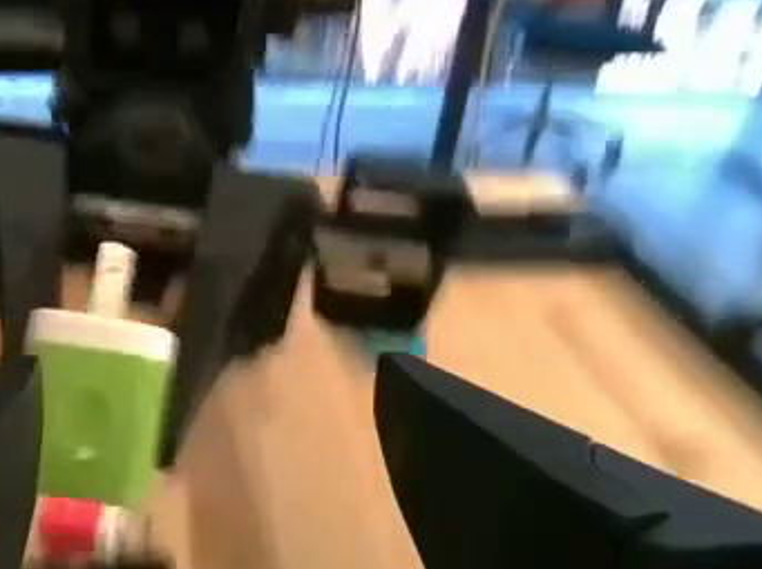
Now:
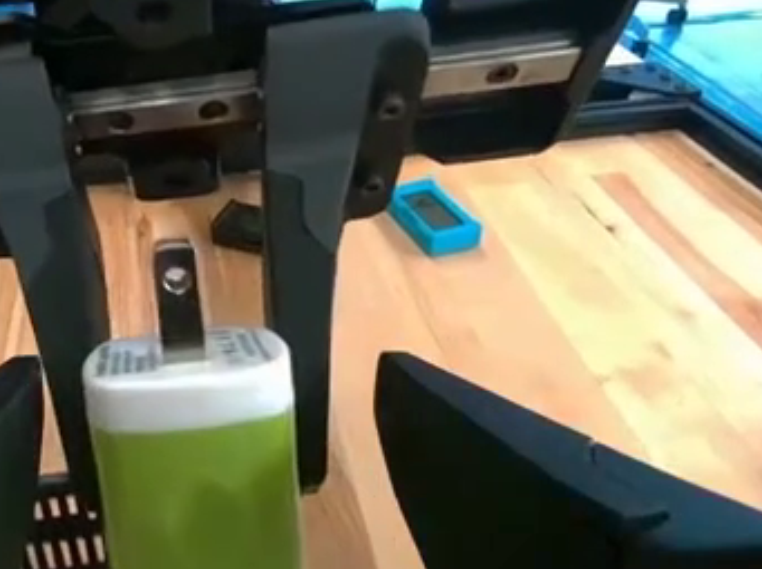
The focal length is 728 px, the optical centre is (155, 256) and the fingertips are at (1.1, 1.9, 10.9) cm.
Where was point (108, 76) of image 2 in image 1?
[105, 186]
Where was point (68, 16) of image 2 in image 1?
[91, 138]
